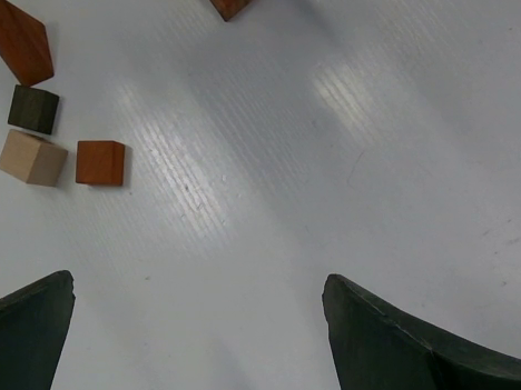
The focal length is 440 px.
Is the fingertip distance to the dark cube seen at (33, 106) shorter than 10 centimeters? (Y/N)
N

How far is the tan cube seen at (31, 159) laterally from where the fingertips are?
Left 11.8 centimeters

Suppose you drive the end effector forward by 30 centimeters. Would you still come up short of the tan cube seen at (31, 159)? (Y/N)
N

